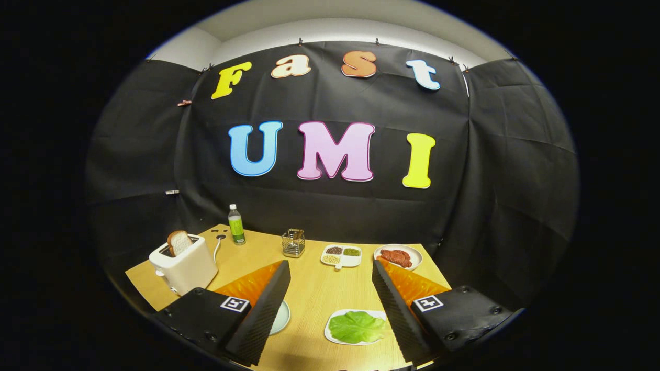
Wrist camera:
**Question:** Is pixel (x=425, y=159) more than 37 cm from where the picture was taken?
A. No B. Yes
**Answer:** B

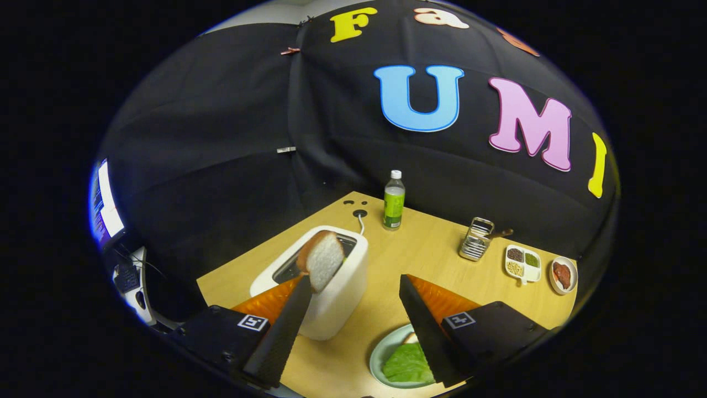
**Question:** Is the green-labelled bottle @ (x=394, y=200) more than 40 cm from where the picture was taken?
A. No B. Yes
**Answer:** B

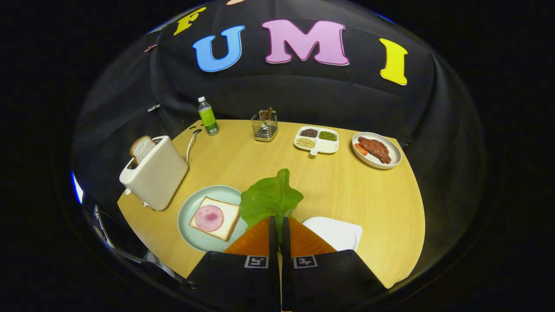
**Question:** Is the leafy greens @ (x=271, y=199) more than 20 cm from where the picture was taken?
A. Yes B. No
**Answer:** B

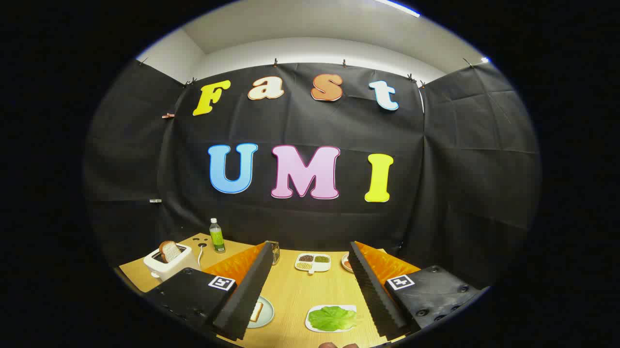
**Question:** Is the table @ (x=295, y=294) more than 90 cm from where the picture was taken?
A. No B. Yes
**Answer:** A

